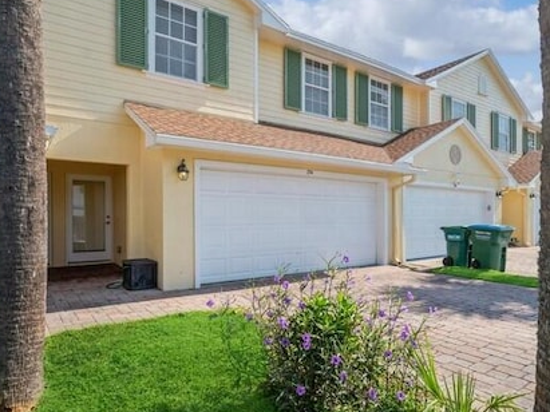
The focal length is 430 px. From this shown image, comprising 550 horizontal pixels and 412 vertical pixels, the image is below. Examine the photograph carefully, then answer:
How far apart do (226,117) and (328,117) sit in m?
3.56

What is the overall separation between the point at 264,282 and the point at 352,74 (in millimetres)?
7480

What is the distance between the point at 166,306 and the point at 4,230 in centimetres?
418

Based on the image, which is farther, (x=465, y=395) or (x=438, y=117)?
(x=438, y=117)

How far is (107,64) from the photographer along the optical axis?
908cm

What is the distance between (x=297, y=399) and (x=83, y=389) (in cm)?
194

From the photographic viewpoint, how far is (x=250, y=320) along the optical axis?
12.5 ft

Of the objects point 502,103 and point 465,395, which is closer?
point 465,395

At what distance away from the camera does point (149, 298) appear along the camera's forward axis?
25.9 feet

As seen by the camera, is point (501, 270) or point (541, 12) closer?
point (541, 12)

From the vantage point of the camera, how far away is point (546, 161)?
2.04 meters

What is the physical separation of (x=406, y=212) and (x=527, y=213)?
26.3ft

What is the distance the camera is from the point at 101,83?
9009 millimetres

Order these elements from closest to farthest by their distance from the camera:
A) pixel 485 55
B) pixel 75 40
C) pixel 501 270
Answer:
pixel 75 40 → pixel 501 270 → pixel 485 55

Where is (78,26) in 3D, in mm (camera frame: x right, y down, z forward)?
(-3859, -3562, 8746)

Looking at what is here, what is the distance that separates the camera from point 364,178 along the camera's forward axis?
11.4 meters

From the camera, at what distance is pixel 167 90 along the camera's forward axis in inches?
386

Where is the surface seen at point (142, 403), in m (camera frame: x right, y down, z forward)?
(-1.08, 1.63, 3.65)

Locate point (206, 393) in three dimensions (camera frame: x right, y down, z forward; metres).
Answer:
(-0.58, 1.63, 3.80)

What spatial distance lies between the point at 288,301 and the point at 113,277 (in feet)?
24.6

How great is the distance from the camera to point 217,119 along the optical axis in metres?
10.2

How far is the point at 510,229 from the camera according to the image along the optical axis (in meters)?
10.9

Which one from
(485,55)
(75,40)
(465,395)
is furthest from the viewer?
(485,55)
